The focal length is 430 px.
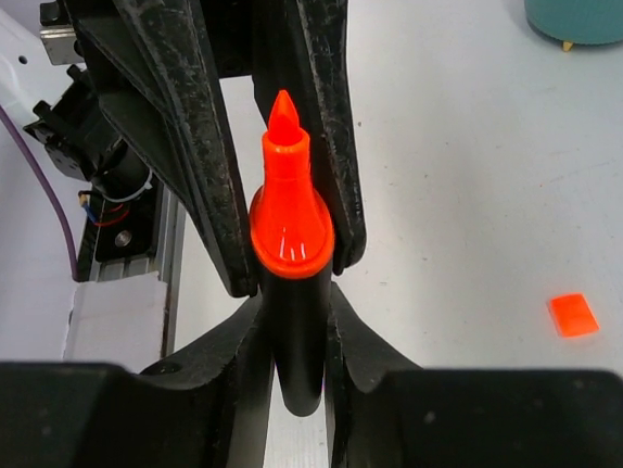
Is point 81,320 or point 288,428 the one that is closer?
point 288,428

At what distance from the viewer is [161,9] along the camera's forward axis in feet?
0.253

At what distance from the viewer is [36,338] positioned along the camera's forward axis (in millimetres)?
445

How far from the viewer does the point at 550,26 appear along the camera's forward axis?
47.1 centimetres

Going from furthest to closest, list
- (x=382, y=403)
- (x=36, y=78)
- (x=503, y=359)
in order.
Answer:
(x=36, y=78)
(x=503, y=359)
(x=382, y=403)

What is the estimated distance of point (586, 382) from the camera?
0.033m

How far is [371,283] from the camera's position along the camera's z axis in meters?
0.389

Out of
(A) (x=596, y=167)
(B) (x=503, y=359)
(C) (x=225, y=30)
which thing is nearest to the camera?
(C) (x=225, y=30)

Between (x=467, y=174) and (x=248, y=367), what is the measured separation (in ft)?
1.302

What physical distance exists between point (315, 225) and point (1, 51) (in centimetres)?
39.4

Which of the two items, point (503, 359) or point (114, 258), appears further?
point (114, 258)

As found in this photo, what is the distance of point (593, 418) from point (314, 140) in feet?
0.232

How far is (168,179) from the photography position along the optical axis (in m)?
0.110

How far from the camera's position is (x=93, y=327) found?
0.433 metres

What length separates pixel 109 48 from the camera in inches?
4.12

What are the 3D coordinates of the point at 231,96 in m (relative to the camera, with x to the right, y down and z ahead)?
(-0.104, -0.181, 0.563)

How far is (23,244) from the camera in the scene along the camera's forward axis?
51.9cm

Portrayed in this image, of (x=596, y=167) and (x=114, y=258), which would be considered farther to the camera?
(x=114, y=258)

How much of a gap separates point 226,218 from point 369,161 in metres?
0.394

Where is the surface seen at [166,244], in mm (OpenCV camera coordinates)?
(-156, 12, 460)

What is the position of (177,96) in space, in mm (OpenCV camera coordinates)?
(-25, -25, 79)

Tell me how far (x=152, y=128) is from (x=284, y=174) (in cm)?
6.2

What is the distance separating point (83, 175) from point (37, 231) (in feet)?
0.505
